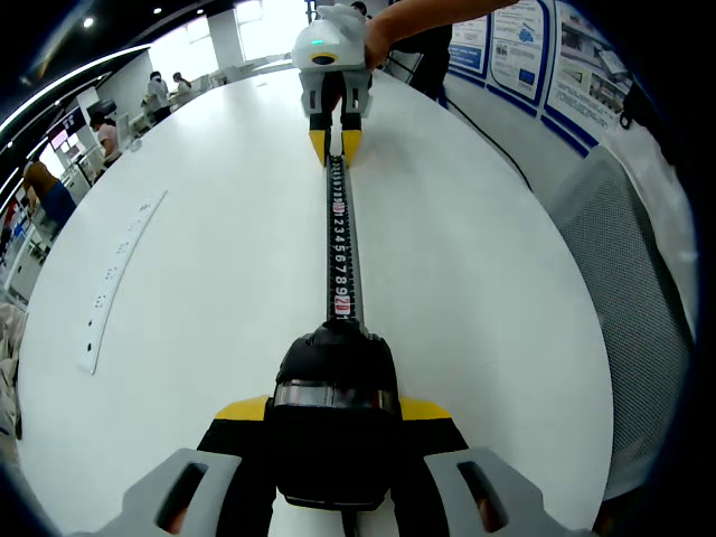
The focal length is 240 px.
Looking at this photo, what's the depth of the blade at pixel (338, 239)?
=> 197 mm.
Quick one: depth of the spot at pixel (540, 349)?
=> 144 mm.
Which is further into the scene, the spot at pixel (501, 159) or the spot at pixel (406, 339)?
=> The spot at pixel (501, 159).
For this image, determine the depth of the spot at pixel (212, 368).
=> 150 mm.
